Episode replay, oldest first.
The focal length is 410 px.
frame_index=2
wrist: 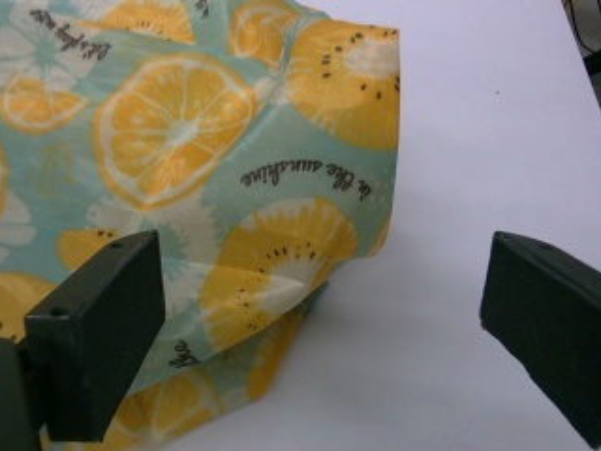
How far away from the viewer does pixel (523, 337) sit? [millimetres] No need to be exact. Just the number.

86

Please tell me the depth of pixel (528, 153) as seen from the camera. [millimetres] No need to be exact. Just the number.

215

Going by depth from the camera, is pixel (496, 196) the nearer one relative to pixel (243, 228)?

No

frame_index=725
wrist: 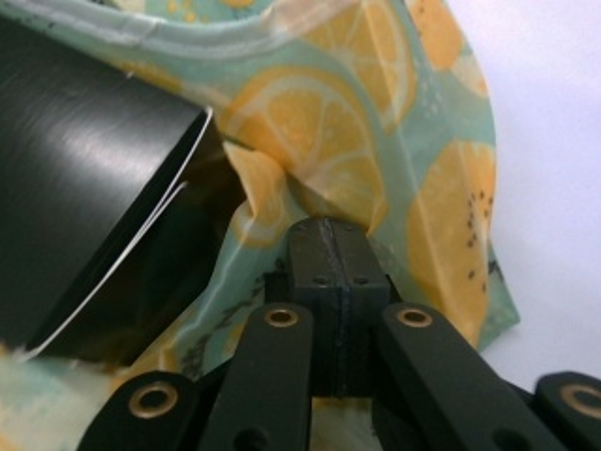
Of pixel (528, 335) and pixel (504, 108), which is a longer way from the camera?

pixel (504, 108)

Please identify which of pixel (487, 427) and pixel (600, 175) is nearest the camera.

pixel (487, 427)

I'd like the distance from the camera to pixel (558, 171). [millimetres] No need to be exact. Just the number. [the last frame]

128

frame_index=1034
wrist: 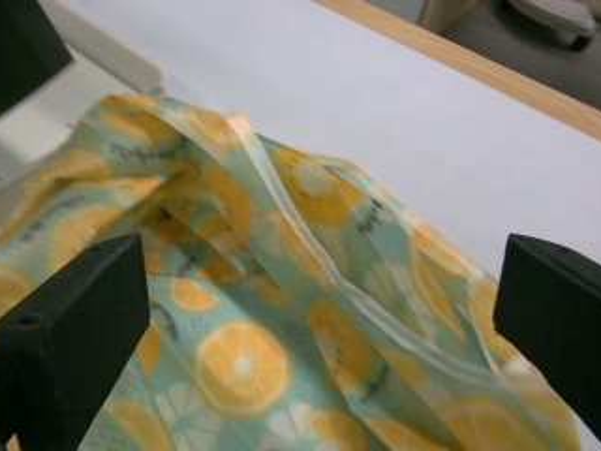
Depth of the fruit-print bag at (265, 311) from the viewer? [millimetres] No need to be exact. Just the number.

239

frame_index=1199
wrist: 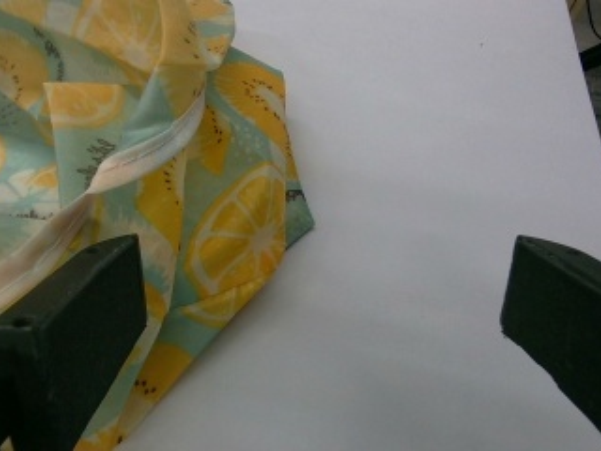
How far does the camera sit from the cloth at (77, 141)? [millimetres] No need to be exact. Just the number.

125

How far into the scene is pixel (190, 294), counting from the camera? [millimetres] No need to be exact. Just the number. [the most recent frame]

125

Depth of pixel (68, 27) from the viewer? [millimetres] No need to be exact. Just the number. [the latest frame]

138

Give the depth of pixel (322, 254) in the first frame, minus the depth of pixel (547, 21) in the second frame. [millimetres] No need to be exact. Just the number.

-21

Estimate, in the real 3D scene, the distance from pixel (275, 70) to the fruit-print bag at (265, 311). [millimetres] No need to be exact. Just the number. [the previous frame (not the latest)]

237

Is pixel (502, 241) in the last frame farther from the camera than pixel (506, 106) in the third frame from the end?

Yes

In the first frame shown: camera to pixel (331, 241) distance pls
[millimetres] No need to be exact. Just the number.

129

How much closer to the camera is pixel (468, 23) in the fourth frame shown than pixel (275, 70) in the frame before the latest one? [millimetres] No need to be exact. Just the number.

114

